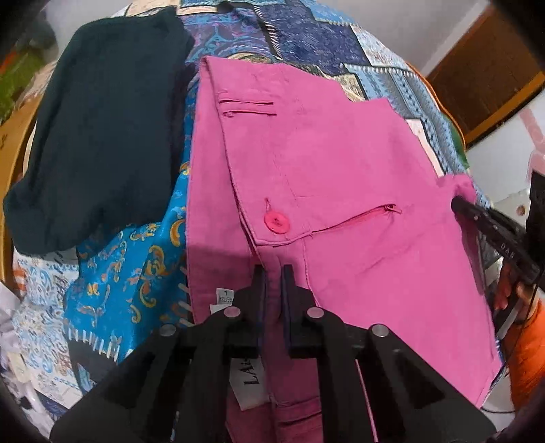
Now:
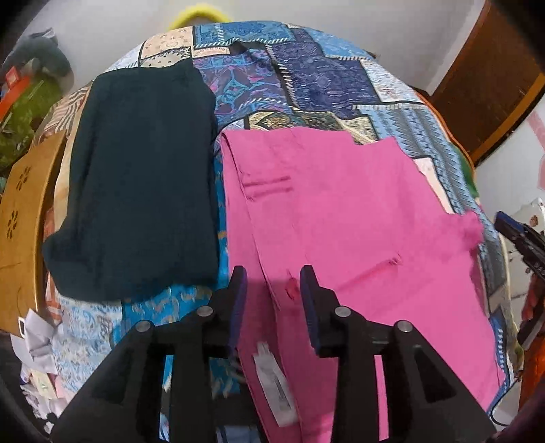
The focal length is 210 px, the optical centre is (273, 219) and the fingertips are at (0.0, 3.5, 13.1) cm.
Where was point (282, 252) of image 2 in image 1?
[259, 178]
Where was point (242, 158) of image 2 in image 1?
[221, 79]
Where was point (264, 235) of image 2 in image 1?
[240, 156]
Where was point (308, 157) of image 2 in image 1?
[294, 91]
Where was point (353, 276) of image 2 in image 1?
[346, 218]
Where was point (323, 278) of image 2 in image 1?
[310, 216]
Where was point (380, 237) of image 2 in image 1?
[372, 184]
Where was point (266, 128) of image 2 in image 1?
[248, 62]
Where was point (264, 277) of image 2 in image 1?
[237, 203]
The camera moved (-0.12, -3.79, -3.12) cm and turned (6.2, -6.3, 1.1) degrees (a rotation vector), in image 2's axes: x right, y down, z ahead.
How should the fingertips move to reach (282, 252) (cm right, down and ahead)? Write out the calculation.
Match in image 1: (259, 178)
Lens distortion: small
Without the rotation = (259, 178) rotated by (-6.2, 6.3, -1.1) degrees = (282, 201)
Shift in y = 201 - 252 = -51 px
Pixels from centre = 201 - 219 = -18 px
Depth = (focal length * move down - pixels from centre * move ahead) / shift = (210 * (-3.79) - (-18) * (-3.12)) / (-51) = (-795.9 - 56.16) / (-51) = -852.06 / (-51) = 16.7 cm
Right of the camera = (x - centre x) * depth / focal length = (282 - 273) * 16.7 / 210 = 0.7 cm
Down from the camera = (y - centre y) * depth / focal length = (252 - 219) * 16.7 / 210 = 2.6 cm
From the fingertips = (right, down, depth) - fingertips = (0.7, 2.6, 16.7) - (0.0, 3.5, 13.1) = (0.7, -0.9, 3.6) cm
Would closing now pinch that exact spot? no
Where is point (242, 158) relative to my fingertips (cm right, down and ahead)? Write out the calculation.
Match in image 1: (221, 79)
Lens distortion: too large to triangulate
Depth ~ 17.9 cm
Right of the camera ~ -2.8 cm
Down from the camera ~ -5.4 cm
From the fingertips = (right, down, depth) - fingertips = (-2.8, -5.4, 17.9) - (0.0, 3.5, 13.1) = (-2.8, -8.9, 4.8) cm
Would closing now pinch that exact spot? no
